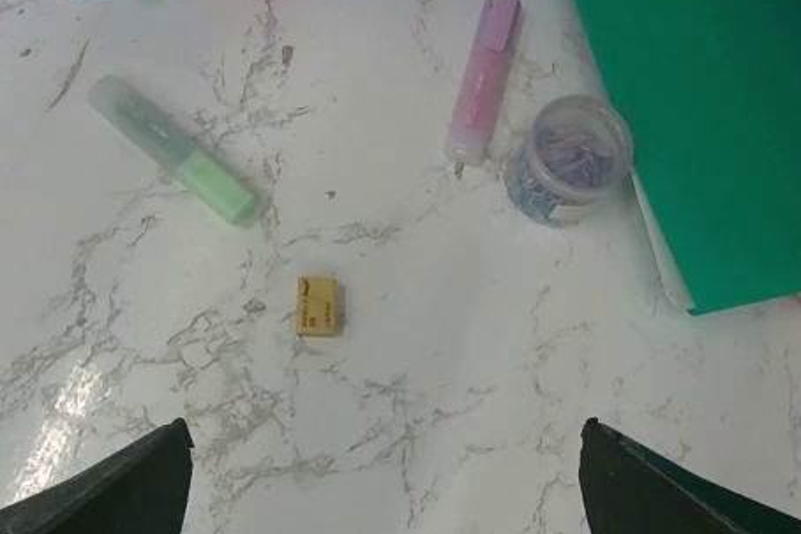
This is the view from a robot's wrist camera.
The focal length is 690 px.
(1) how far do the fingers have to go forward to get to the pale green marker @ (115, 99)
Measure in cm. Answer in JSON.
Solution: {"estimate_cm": 29.7}
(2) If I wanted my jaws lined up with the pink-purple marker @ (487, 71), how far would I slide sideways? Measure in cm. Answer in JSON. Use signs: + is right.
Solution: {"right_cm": 6.6}
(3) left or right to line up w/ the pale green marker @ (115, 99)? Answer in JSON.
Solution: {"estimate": "left"}
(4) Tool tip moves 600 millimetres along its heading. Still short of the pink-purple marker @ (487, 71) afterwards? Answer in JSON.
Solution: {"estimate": false}
